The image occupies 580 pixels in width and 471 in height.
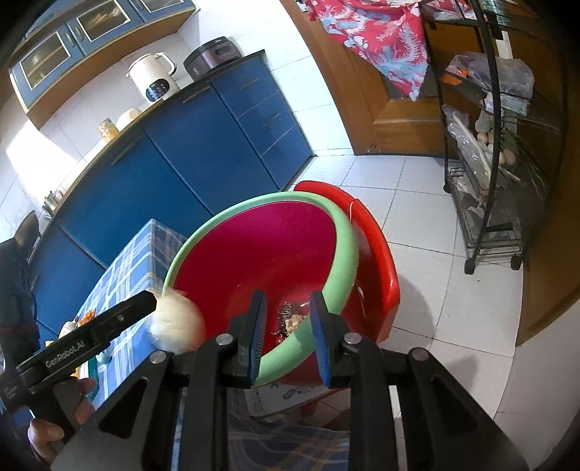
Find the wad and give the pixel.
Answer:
(177, 320)

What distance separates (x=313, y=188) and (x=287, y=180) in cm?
95.0

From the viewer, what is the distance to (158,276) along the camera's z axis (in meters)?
0.30

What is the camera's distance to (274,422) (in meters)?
0.34

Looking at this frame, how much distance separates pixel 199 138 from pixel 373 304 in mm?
898

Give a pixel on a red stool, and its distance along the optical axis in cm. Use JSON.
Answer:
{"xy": [376, 260], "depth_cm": 22.7}

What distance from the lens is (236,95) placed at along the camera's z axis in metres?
0.89

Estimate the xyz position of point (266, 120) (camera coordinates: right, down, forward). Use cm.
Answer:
(-11.6, -63.3, 105.8)

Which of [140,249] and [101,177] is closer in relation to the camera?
[140,249]

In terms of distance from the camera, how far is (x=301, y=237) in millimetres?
332

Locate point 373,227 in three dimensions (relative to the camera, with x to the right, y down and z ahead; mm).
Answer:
(97, -14, 239)

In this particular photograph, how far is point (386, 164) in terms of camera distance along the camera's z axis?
104.8 cm

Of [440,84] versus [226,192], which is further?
[226,192]

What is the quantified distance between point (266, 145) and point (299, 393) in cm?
109.1

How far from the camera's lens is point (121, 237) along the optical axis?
0.65 metres

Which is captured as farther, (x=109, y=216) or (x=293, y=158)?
(x=293, y=158)

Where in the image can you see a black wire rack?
(489, 163)

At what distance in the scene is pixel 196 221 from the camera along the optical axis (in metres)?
0.89

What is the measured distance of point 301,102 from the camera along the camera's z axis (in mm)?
1098

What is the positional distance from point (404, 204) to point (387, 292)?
77.7 centimetres
